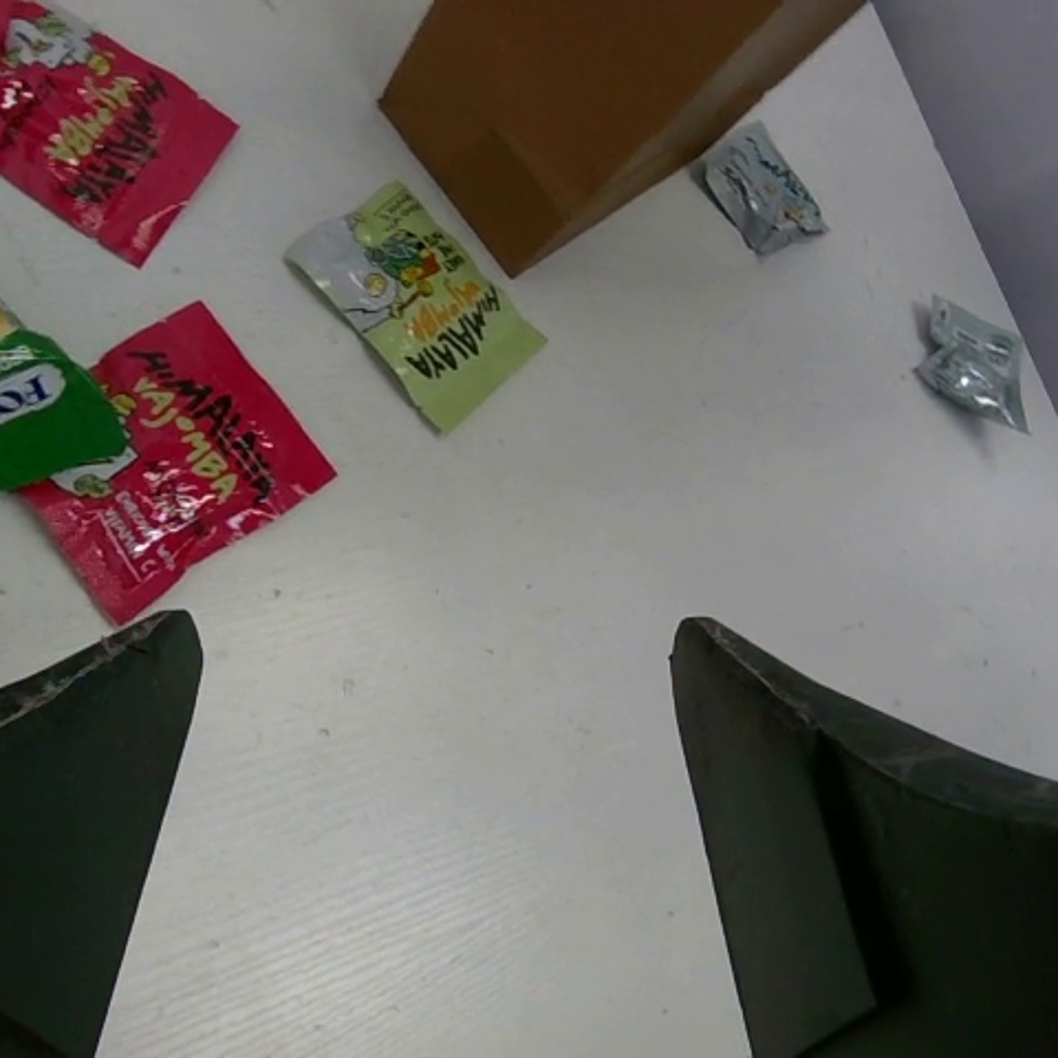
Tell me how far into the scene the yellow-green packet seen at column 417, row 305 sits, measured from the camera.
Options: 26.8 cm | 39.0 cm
39.0 cm
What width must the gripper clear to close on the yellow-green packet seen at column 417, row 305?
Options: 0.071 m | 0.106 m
0.106 m
